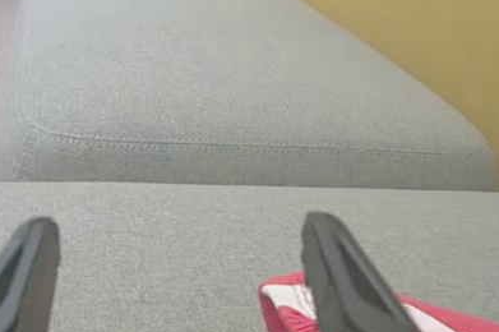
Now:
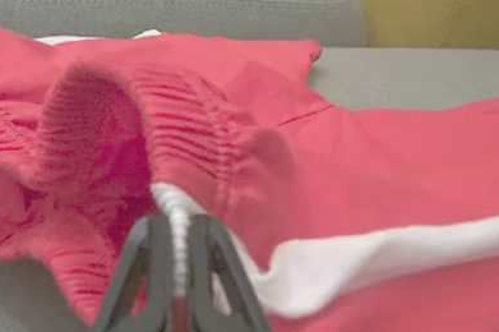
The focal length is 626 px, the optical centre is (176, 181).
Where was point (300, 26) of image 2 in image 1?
[429, 172]
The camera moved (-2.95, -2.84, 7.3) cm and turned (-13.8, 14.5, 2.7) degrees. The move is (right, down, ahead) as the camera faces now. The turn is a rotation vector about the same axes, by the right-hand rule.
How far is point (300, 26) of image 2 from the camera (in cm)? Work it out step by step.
In image 1: (429, 172)
Lens distortion: small
Corrected for the turn = (429, 172) rotated by (13.8, -14.5, -2.7) degrees = (259, 15)
Shift in x = 259 - 300 = -41 px
Pixels from centre = 259 - 176 = 83 px
Depth = (focal length × move right - pixels from centre × move ahead) / shift = (626 × (-2.95) - 83 × 7.3) / (-41) = (-1846.7 - 605.9) / (-41) = -2452.6 / (-41) = 59.8 cm
